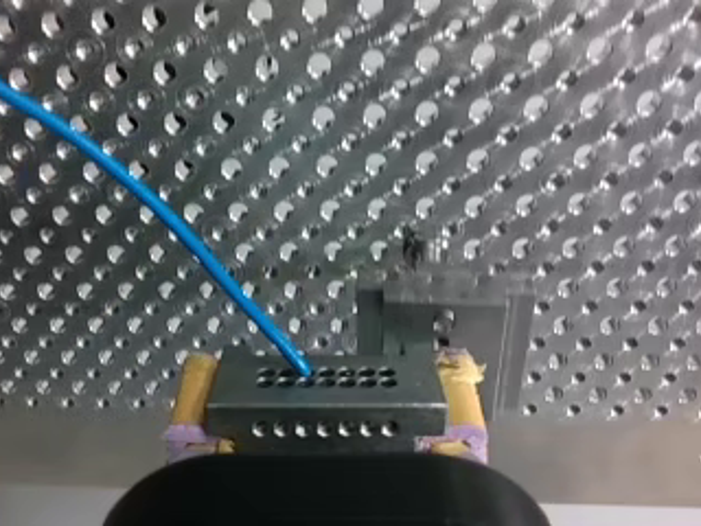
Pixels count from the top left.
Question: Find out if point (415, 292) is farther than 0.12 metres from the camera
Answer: yep

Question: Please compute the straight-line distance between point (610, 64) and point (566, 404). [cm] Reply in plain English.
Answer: Going straight from point (610, 64) to point (566, 404) covers 16.2 centimetres.

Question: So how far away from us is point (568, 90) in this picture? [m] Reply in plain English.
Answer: The z-distance from the camera to point (568, 90) is 0.253 metres.

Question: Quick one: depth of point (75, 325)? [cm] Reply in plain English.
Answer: The depth of point (75, 325) is 32.0 centimetres.

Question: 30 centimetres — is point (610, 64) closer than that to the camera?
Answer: yep

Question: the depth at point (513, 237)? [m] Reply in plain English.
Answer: Seen from the camera, point (513, 237) lies at a depth of 0.284 metres.

